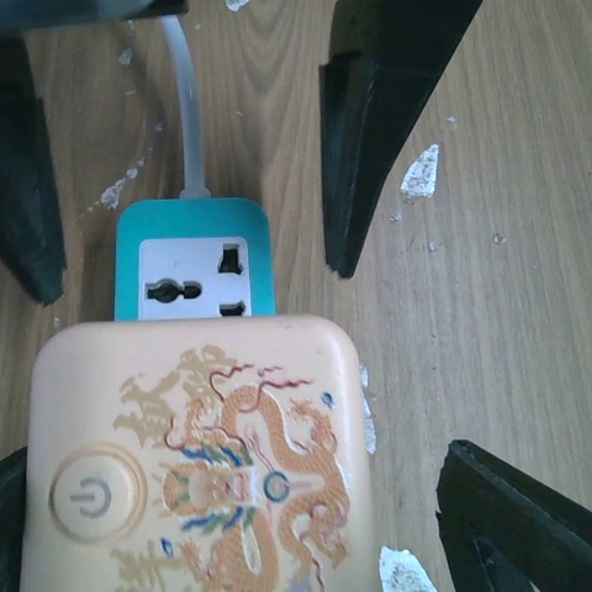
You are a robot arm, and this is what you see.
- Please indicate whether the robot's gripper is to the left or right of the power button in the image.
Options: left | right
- right
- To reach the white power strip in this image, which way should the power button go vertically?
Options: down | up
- up
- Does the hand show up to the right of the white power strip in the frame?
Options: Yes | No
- Yes
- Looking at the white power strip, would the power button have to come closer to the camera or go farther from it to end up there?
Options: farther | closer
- farther
